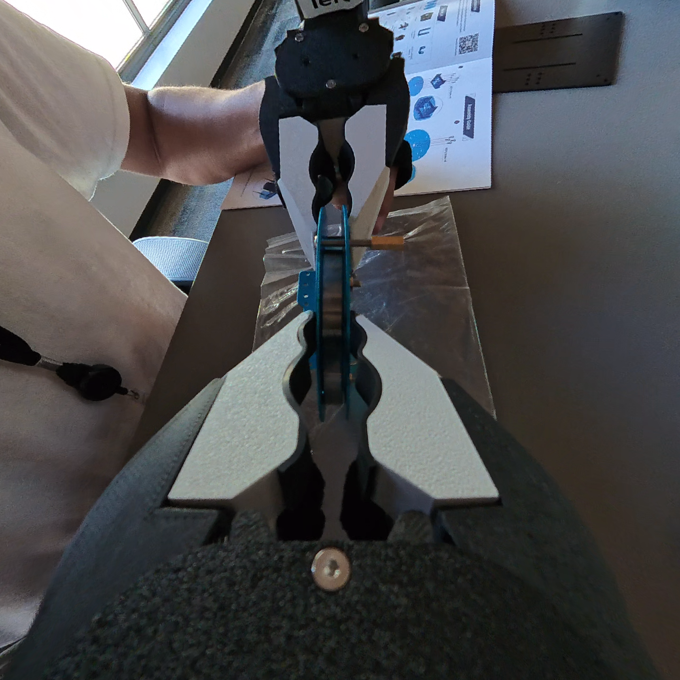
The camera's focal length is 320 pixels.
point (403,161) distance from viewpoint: 212 millimetres.
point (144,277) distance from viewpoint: 369 millimetres.
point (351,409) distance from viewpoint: 221 millimetres.
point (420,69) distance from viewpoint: 395 millimetres.
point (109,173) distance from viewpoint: 353 millimetres.
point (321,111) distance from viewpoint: 211 millimetres.
